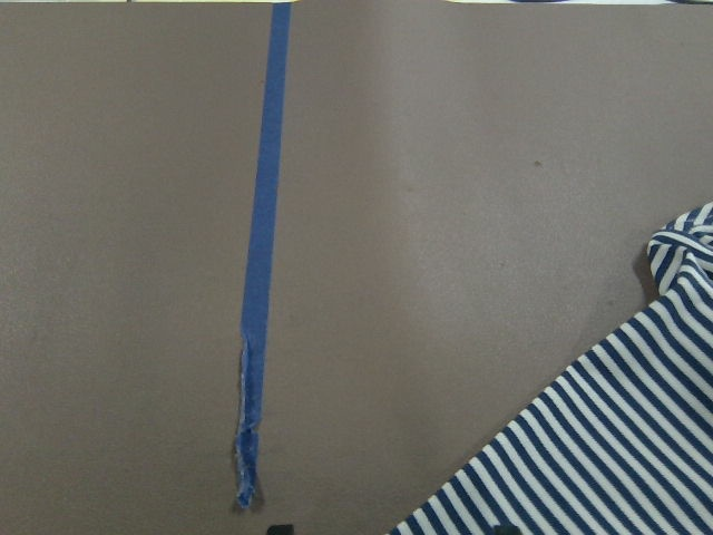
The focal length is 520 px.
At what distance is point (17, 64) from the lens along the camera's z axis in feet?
0.868

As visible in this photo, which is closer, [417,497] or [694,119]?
[417,497]

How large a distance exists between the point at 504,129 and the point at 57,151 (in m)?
0.207

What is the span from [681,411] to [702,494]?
26 mm

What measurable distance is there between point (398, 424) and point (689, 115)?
0.681ft

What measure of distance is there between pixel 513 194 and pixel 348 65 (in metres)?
0.109

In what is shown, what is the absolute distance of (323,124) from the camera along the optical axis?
0.803 feet

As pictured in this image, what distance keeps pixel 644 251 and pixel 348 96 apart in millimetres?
150

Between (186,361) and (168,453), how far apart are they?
3.2 cm

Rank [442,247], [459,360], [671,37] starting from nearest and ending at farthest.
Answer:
[459,360] → [442,247] → [671,37]

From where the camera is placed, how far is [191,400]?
0.181 m

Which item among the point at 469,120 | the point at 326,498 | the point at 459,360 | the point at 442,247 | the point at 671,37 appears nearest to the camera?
the point at 326,498

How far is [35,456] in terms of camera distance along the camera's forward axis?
17.2 centimetres

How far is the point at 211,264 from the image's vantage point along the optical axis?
20.8cm

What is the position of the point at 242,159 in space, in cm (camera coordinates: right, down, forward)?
(-5.2, -5.0, 23.4)

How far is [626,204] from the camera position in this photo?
22.4 cm

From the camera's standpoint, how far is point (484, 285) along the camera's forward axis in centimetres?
20.3

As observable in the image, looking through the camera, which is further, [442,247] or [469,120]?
[469,120]

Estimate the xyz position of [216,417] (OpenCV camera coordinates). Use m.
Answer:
(-0.048, 0.051, 0.178)

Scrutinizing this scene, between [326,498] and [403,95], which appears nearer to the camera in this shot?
[326,498]

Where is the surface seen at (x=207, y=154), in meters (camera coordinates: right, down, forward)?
(-0.068, -0.053, 0.235)

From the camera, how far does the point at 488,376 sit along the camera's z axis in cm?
18.6

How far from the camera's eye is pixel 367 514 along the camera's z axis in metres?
0.164
